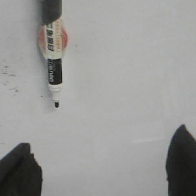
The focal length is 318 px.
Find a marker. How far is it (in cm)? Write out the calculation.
Pixel: (51, 36)
Opposite edges: (38, 38), (67, 38)
Size in pixels = 67 - 38 = 29 px
True size ~ 2.8 cm
Depth = focal length * true size / size in pixels = 318 * 2.8 / 29 = 30.7 cm
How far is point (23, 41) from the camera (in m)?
0.330
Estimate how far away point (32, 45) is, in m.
0.333
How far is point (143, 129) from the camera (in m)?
0.396
